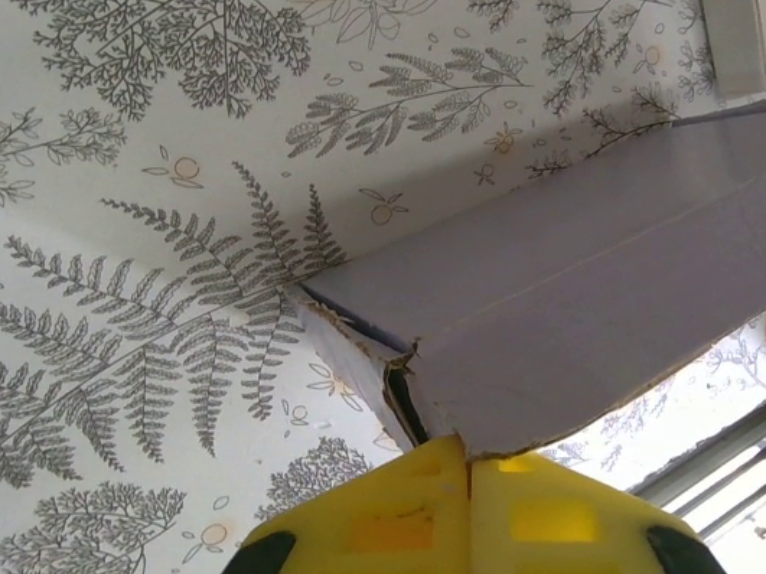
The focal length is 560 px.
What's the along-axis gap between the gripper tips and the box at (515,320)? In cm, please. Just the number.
2.7
